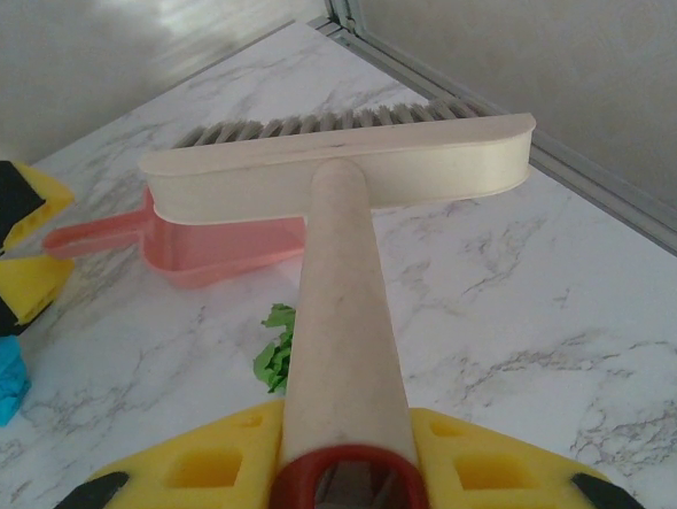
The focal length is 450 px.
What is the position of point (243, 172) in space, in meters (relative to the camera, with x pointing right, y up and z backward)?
(-0.034, 0.030, -0.165)

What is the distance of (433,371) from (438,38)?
0.37 meters

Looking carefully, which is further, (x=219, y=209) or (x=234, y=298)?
(x=234, y=298)

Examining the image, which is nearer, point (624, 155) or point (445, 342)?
point (445, 342)

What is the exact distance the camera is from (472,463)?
2.79 inches

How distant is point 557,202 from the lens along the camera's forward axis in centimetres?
31.6

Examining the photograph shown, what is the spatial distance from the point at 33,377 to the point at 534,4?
0.48 m

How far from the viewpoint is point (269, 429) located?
0.261ft

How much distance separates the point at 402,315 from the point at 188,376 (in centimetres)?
15.0

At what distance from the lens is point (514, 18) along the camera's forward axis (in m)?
0.37

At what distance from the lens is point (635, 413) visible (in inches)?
8.89

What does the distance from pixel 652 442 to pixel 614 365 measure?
41 millimetres

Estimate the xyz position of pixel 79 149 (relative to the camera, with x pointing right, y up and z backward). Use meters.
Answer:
(-0.303, 0.122, -0.533)

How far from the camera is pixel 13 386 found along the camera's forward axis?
0.32 metres

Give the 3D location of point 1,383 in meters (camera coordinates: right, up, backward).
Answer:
(-0.235, -0.090, -0.318)

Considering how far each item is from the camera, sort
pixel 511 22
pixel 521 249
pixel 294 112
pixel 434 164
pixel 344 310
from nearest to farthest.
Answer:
pixel 344 310 → pixel 434 164 → pixel 521 249 → pixel 511 22 → pixel 294 112

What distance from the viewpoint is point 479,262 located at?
0.994ft

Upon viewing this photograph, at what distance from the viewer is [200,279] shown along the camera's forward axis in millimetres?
346

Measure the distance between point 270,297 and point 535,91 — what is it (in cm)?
29.3

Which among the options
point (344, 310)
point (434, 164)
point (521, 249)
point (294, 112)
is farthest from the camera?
point (294, 112)

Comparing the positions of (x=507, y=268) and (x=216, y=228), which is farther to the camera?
(x=216, y=228)

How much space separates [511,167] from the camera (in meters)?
0.17

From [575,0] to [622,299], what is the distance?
211 millimetres
